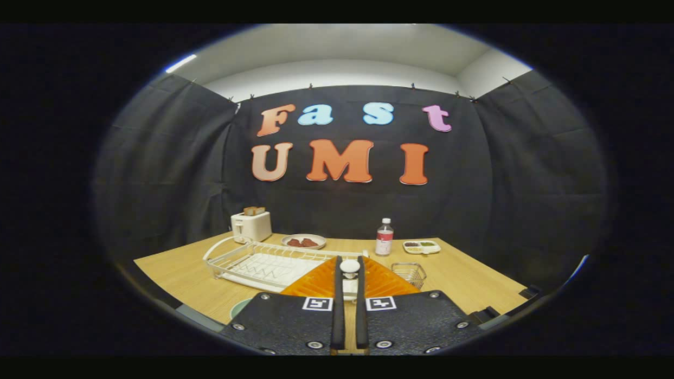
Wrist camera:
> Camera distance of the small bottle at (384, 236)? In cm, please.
About 60.3 centimetres from the camera.
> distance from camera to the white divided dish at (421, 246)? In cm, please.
67.5 centimetres, roughly.
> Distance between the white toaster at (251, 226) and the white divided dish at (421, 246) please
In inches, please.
28.9 inches or so.
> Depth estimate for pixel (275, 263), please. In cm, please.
It's 50.5 centimetres away.
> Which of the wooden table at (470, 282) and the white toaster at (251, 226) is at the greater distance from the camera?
The white toaster sits farther back.
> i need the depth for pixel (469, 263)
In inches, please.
Depth: 18.0 inches.
